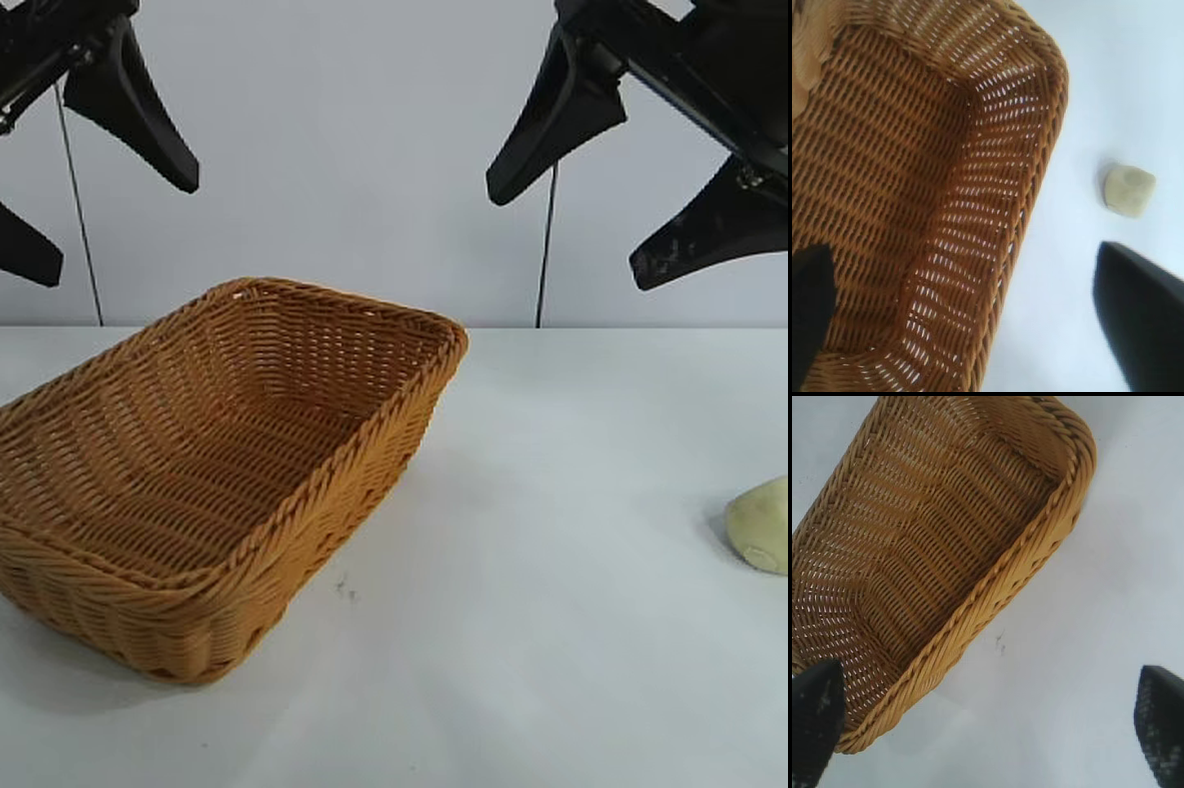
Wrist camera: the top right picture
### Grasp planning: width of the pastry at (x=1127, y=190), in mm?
54 millimetres

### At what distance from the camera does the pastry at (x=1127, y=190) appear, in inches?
19.0 inches

